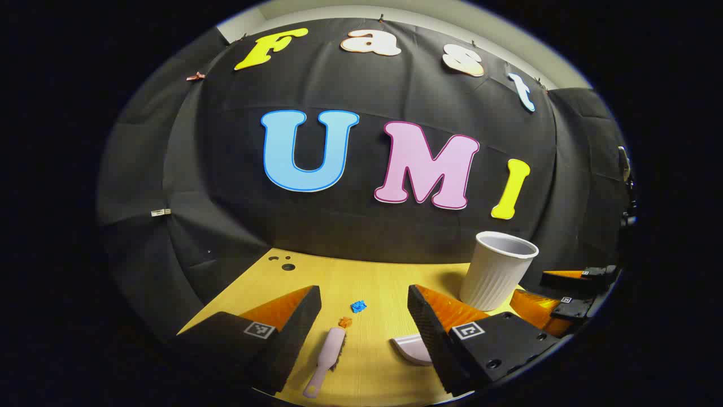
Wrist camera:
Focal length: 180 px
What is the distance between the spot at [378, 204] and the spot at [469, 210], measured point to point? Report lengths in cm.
Around 35.5 cm
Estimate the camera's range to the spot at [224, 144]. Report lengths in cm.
Around 49.7 cm
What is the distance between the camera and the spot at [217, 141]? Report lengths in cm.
Around 48.8 cm
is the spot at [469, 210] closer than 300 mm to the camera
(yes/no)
No
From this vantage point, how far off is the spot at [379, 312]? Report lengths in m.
Around 0.444 m
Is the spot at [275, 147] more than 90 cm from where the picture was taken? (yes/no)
No
